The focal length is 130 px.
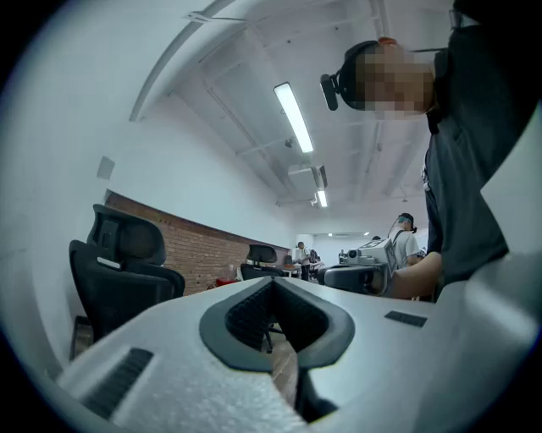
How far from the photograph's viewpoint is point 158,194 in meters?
1.298

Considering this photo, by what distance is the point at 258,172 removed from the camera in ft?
11.159

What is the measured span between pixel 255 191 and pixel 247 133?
1.479 metres

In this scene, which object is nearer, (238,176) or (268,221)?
(238,176)

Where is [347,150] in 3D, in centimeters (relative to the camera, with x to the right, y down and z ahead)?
(186.1, -156.9, 271.1)

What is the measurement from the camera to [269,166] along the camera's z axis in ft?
10.182

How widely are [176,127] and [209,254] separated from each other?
213.4 cm

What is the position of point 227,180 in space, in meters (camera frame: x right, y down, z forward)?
(-0.905, -0.681, 2.455)

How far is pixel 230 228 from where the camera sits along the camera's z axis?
2.484 m

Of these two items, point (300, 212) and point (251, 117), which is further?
point (300, 212)

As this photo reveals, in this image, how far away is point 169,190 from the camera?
1.434 m

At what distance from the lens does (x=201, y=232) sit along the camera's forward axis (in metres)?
1.971

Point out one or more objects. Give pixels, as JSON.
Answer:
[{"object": "chair", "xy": [118, 278]}]

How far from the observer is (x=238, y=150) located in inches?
103.39

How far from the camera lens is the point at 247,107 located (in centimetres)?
186.4

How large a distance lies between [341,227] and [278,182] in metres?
3.121

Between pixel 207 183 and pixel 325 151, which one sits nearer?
pixel 207 183

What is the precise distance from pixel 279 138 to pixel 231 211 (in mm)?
1847
